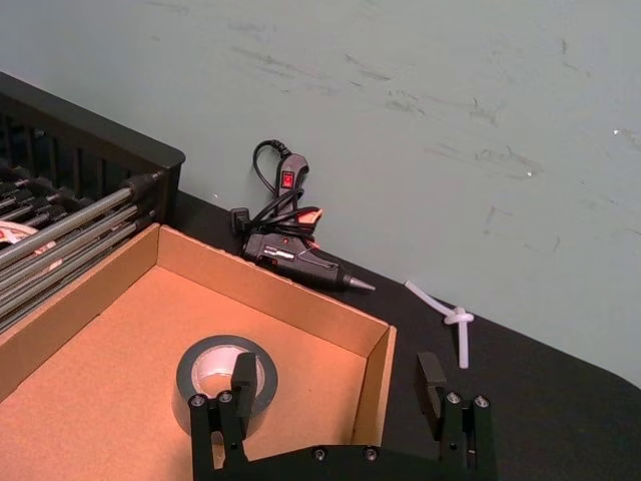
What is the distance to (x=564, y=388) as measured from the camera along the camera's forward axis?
13.96 inches

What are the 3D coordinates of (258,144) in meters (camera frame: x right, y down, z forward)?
(-0.061, -0.097, 0.375)

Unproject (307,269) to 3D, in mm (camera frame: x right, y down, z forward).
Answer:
(-14, 20, 353)

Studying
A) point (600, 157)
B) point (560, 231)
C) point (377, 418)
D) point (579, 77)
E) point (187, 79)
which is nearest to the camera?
point (377, 418)

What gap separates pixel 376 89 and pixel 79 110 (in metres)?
0.24

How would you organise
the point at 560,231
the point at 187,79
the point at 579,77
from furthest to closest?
the point at 187,79 → the point at 560,231 → the point at 579,77

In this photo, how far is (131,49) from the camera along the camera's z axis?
368mm

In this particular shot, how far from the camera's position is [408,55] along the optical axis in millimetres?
303

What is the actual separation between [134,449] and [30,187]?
25.4 cm

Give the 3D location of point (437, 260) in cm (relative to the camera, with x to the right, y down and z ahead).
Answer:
(11.1, 1.3, 38.3)

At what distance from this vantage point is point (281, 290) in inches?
11.94

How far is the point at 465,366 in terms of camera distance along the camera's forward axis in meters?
0.34

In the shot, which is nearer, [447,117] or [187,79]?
[447,117]

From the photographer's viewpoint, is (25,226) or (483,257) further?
(483,257)

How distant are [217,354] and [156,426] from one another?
0.169ft

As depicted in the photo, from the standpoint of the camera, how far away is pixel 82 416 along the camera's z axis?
0.21 meters

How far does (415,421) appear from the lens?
0.917 ft

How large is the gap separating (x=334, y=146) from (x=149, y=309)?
0.20 metres

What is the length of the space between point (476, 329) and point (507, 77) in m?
0.23

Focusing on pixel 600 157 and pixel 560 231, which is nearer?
pixel 600 157

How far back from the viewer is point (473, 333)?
37.9cm

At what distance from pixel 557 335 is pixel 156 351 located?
14.43 inches

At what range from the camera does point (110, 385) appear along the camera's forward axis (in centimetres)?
23.3
